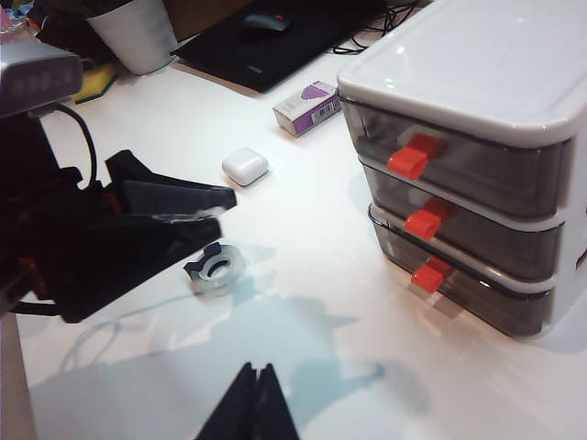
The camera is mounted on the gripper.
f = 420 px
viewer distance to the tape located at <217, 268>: 395 mm
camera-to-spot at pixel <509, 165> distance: 179 mm
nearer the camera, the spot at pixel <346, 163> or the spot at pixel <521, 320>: the spot at pixel <521, 320>
